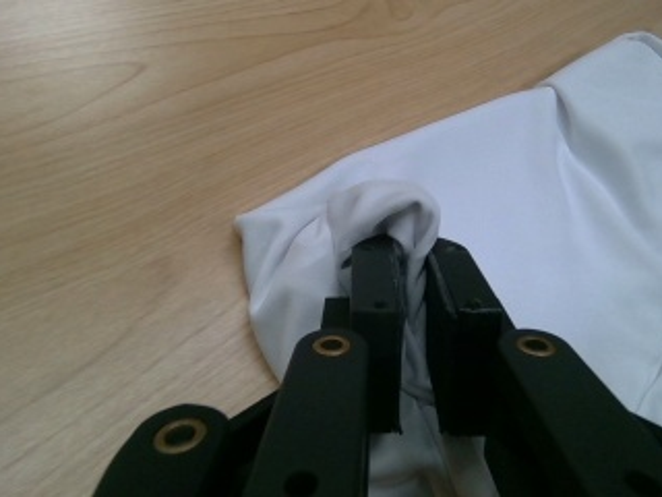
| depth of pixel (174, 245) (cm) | 11.4 |
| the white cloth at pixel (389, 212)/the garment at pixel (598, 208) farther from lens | garment |
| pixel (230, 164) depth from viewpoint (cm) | 12.8 |
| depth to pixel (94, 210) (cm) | 11.3 |
